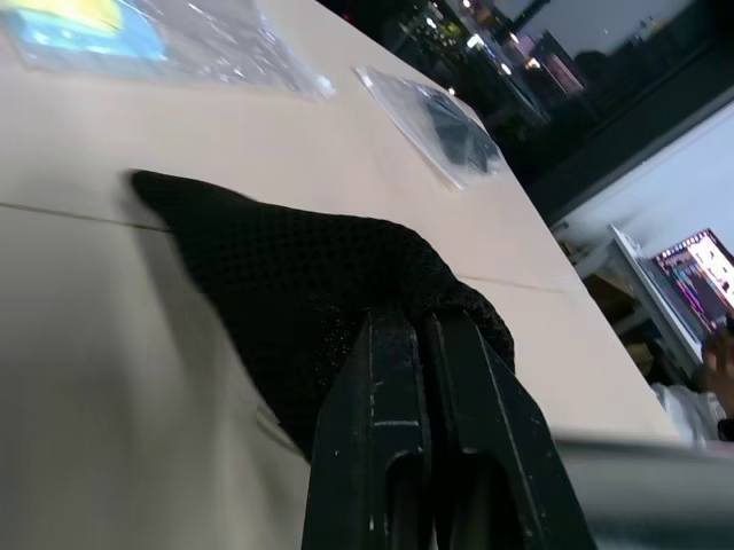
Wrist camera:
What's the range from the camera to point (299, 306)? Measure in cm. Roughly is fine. 11 cm
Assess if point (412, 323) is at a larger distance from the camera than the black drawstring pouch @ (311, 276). no
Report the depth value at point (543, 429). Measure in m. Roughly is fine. 0.06 m
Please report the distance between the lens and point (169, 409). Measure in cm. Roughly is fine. 16 cm
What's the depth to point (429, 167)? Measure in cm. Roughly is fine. 48 cm
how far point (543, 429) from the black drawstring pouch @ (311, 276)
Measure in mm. 65 mm
